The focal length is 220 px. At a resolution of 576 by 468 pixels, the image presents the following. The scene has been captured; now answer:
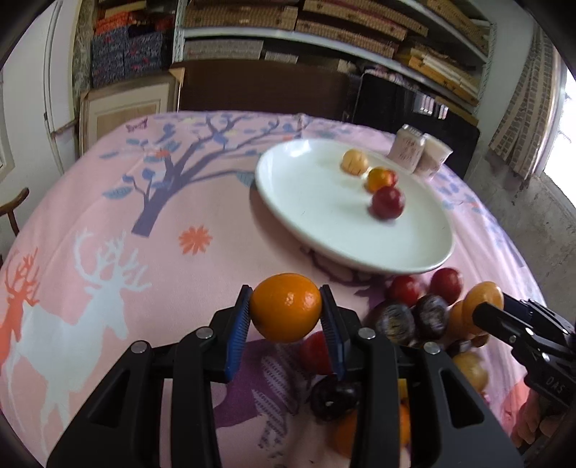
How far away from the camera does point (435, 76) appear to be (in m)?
0.778

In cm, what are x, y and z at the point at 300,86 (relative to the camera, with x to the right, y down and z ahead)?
(7.7, -73.3, 89.7)

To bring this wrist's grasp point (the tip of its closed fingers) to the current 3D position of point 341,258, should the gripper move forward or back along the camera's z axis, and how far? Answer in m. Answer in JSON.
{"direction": "forward", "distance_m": 0.032}

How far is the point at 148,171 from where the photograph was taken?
25.9 cm

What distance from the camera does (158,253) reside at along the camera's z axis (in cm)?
17.5

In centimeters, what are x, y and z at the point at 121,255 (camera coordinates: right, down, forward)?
(-15.0, 1.7, 16.3)

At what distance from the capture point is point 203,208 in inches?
8.72

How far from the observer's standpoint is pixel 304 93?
0.920 metres

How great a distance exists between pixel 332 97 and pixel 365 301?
1.093 metres

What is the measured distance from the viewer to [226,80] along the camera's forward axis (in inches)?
32.79

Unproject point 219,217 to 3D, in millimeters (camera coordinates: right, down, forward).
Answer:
(-66, -20, 216)

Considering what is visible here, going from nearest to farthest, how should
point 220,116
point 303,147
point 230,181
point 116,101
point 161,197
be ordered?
1. point 161,197
2. point 230,181
3. point 303,147
4. point 220,116
5. point 116,101

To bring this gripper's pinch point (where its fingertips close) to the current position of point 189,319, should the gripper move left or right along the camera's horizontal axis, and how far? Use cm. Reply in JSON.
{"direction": "left", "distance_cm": 6.8}

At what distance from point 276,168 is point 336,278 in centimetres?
15.4

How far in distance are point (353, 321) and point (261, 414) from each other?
3.47 inches

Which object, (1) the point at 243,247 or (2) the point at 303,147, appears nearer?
(1) the point at 243,247

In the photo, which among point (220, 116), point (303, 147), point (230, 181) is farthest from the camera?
point (220, 116)

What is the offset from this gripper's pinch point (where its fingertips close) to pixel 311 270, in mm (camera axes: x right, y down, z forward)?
(23, -6, 59)

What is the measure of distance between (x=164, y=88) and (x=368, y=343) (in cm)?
117.9

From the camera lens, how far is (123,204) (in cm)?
20.8

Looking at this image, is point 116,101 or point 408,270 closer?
point 408,270

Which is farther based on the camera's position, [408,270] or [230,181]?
[230,181]

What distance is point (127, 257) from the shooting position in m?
0.164

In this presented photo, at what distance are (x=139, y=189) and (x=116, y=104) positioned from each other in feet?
3.414

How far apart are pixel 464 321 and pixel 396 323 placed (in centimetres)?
7.8

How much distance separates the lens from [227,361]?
0.066 meters

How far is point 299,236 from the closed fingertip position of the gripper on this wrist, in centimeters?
6.0
